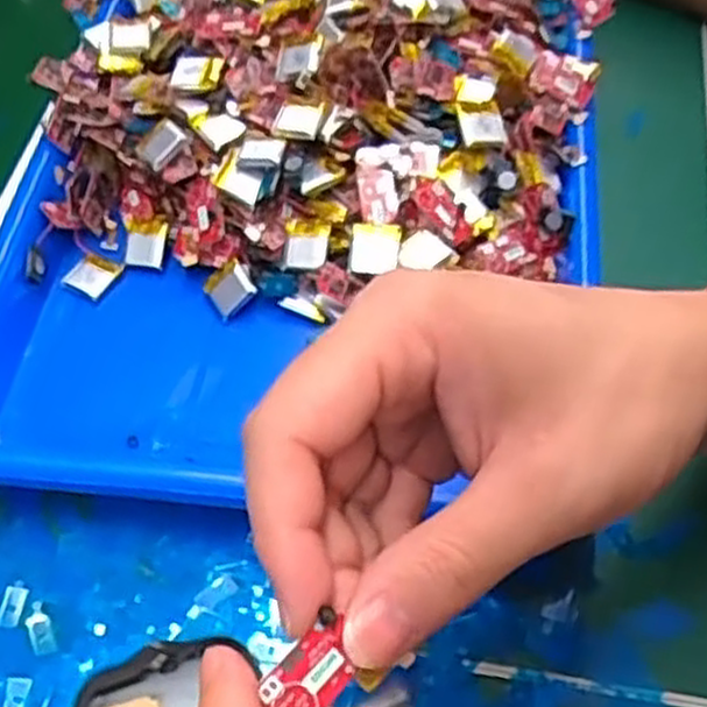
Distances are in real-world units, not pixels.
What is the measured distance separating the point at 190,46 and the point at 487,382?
29.5 cm

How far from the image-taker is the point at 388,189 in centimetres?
38.3

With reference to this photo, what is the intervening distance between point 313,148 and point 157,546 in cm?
18.1

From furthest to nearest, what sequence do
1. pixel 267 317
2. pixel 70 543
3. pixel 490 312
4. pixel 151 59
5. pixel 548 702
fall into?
pixel 151 59
pixel 267 317
pixel 70 543
pixel 548 702
pixel 490 312

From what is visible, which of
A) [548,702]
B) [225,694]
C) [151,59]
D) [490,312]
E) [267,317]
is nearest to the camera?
[225,694]

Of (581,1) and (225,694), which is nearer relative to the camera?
(225,694)

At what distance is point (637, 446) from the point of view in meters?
0.200

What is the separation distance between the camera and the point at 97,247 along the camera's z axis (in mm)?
414

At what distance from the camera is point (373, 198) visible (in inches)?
15.09

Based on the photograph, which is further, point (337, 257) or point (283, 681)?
point (337, 257)

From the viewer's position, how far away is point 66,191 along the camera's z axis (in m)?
0.404

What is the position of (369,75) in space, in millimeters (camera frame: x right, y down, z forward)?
(6, -116, 397)

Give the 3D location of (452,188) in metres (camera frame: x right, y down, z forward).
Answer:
(0.043, -0.071, 0.407)

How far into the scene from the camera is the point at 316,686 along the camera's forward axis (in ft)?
0.627

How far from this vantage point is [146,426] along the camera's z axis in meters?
0.354

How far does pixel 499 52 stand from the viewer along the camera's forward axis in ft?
1.380

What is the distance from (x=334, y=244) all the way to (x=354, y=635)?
0.224 meters

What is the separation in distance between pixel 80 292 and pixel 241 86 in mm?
114

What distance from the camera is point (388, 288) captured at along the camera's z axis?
0.206 metres

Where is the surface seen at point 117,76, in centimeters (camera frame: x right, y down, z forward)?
(-11.1, -12.8, 43.7)

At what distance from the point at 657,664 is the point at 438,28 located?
0.924 ft

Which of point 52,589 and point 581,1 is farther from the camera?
point 581,1

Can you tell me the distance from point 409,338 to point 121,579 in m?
0.180
